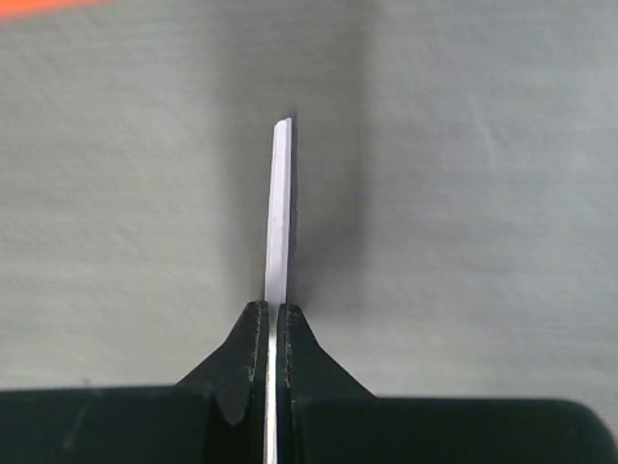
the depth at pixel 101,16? Roughly 4.8 in.
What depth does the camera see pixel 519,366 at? The depth is 6.1 in.
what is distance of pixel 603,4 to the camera 4.2 in or so.
